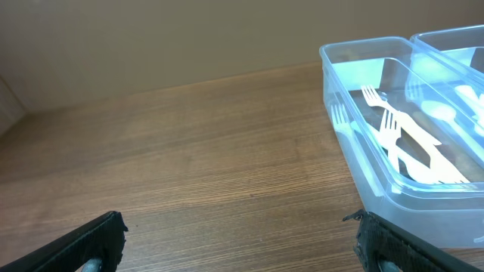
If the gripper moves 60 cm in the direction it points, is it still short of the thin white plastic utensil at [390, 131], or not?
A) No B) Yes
A)
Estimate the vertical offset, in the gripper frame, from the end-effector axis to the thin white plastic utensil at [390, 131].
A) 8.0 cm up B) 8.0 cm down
B)
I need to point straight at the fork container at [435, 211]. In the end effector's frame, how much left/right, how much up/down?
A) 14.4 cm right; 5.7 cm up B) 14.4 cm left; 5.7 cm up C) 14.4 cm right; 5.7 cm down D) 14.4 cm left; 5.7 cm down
C)
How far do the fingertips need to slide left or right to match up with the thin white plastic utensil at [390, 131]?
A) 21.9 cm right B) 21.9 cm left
A)
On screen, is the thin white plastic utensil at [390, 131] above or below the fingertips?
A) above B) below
A)
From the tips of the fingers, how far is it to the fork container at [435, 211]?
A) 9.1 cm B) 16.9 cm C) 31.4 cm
B)
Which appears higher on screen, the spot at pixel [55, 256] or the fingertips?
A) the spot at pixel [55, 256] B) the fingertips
B)
